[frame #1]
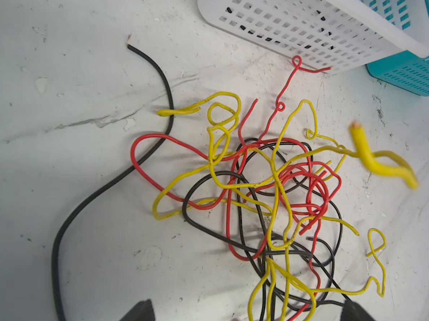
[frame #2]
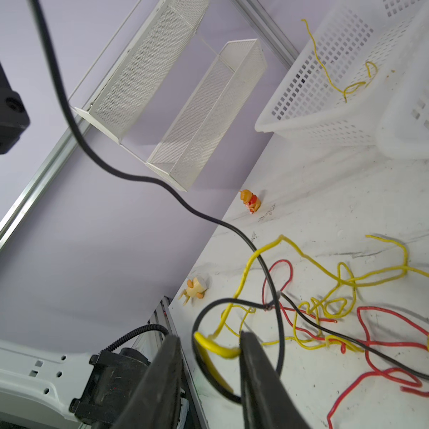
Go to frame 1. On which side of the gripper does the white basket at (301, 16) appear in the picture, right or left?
right
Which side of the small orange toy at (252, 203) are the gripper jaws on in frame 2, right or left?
left
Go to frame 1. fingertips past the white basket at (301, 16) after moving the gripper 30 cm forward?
yes
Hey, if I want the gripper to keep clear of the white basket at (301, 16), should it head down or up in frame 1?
down
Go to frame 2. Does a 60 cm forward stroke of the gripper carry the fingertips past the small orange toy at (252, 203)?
yes
